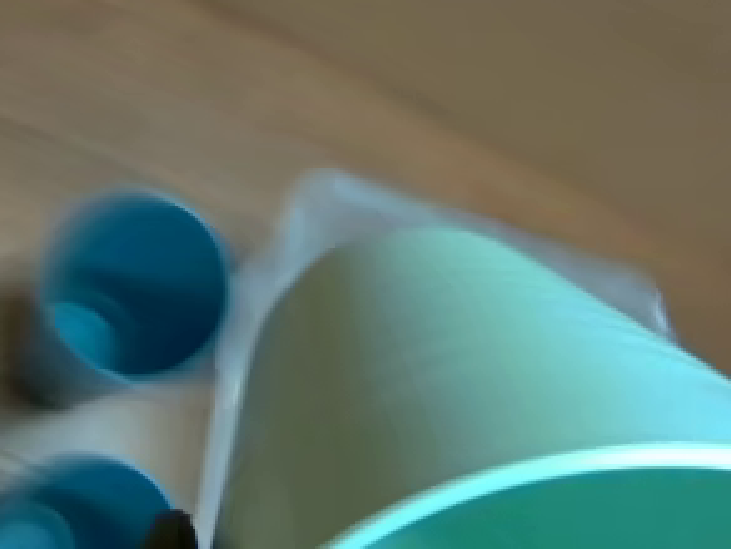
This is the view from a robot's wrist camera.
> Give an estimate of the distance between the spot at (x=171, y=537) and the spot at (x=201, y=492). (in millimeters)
450 mm
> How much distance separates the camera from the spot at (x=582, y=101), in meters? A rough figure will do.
0.67 m
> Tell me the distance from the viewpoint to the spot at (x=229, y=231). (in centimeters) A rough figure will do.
57 cm
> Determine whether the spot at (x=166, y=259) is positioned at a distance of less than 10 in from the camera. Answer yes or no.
no
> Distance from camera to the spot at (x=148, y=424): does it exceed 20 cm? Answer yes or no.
yes
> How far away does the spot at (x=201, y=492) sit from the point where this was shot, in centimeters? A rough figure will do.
51 cm
